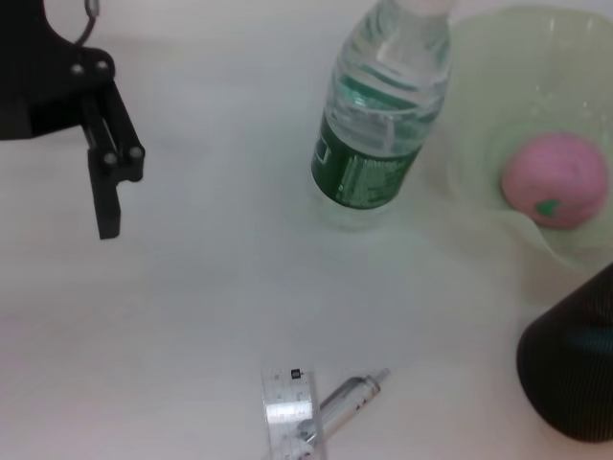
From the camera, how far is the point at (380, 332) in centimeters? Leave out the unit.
34.6
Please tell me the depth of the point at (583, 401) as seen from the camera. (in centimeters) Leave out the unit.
30.3
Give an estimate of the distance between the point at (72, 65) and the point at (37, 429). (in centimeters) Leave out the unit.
18.1
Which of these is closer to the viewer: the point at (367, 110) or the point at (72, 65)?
point at (72, 65)
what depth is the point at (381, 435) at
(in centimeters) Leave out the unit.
31.7
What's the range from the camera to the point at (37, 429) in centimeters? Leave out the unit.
29.2
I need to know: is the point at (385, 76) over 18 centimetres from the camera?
Yes.
